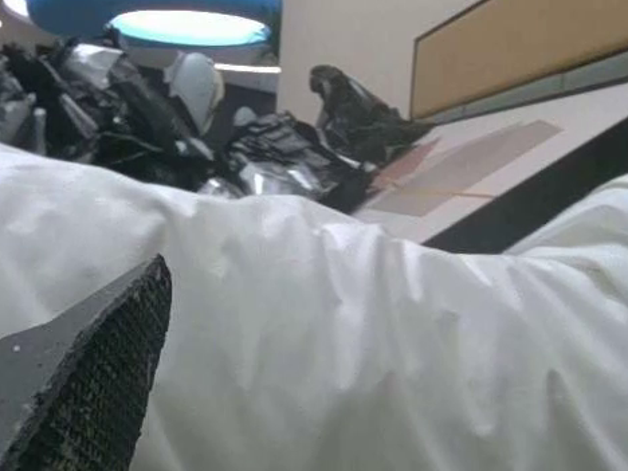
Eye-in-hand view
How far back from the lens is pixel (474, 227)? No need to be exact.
59 cm.
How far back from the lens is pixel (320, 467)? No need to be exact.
36 cm.
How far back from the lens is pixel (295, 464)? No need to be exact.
36 cm.
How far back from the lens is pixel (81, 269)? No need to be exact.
37 cm.
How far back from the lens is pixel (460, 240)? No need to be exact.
60 cm.
